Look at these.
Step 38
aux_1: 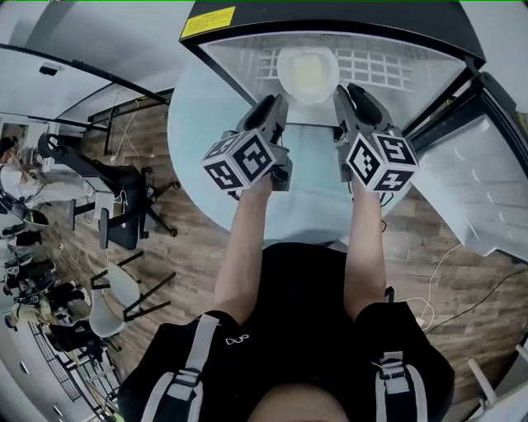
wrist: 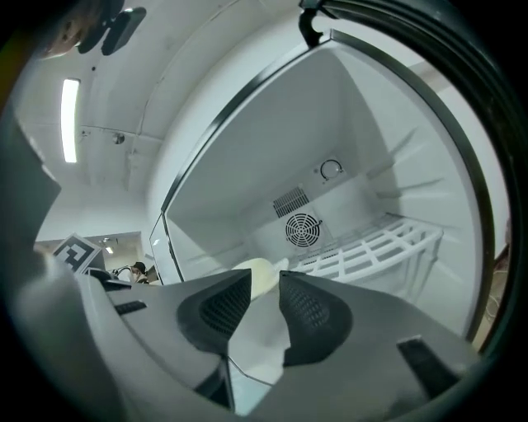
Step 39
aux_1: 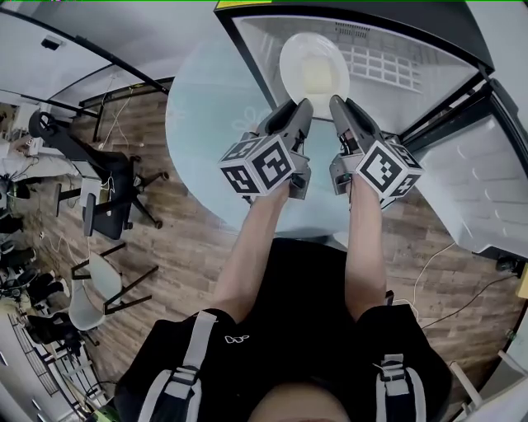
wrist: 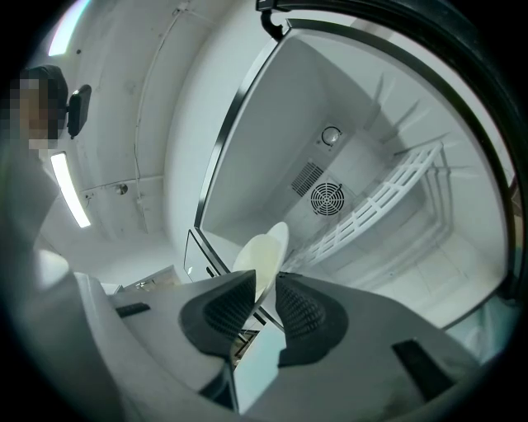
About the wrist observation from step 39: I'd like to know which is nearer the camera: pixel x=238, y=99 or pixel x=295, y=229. Pixel x=238, y=99.
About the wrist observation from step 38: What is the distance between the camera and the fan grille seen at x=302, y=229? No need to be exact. 282 mm.
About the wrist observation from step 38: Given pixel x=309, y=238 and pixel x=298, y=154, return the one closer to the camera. Pixel x=298, y=154.
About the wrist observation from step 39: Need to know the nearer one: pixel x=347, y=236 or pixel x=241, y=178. Pixel x=347, y=236.
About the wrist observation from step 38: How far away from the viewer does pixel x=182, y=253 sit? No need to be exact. 222 mm.
